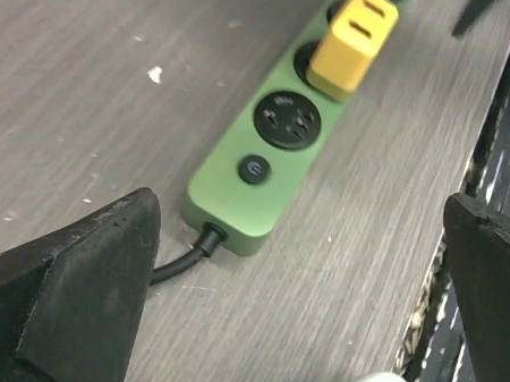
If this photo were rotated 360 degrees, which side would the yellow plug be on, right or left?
right
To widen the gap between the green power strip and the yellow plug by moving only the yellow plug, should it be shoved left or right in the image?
right
